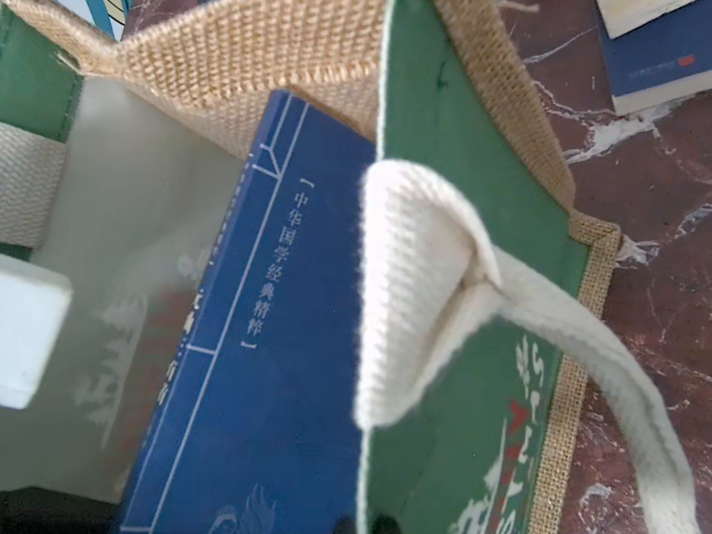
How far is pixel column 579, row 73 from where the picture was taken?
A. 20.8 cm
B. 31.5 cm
B

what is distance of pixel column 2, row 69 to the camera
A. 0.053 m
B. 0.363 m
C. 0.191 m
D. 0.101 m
C

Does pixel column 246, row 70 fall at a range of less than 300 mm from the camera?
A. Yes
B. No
A

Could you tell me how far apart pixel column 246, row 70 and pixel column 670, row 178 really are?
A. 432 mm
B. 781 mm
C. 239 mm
C

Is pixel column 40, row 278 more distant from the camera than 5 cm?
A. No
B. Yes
B

